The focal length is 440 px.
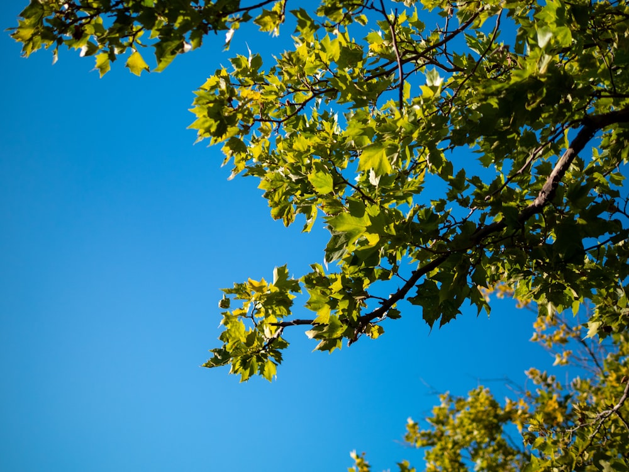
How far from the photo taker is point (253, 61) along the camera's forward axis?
2.97 metres

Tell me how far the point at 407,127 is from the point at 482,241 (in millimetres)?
972

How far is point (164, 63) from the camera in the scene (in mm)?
2023

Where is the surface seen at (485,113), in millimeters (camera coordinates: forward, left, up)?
(2043, -804, 574)

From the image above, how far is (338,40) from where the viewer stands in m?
2.72

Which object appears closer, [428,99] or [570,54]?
[428,99]

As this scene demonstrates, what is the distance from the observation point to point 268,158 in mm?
3320

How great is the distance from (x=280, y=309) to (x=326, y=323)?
22.3 inches

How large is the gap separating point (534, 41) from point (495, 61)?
49.7 inches

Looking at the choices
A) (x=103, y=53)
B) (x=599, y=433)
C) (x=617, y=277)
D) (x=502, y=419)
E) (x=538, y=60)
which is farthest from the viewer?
(x=502, y=419)

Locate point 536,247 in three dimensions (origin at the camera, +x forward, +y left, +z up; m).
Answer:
(2.44, -1.24, -0.06)

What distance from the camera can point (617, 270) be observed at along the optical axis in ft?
9.45

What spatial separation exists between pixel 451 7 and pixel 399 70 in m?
1.54

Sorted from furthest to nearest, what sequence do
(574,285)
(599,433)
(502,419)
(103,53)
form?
(502,419) > (599,433) > (574,285) > (103,53)

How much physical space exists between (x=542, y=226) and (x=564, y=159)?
1.65ft

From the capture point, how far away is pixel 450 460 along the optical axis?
308 inches

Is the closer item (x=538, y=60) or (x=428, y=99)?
(x=538, y=60)

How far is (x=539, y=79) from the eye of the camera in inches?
70.6

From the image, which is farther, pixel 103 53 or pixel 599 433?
pixel 599 433

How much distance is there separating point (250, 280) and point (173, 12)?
156 centimetres

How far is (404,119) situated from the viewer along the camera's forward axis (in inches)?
83.7

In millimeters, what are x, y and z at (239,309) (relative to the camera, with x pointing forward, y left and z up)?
(2891, 495, -486)

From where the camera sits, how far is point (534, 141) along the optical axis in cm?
231
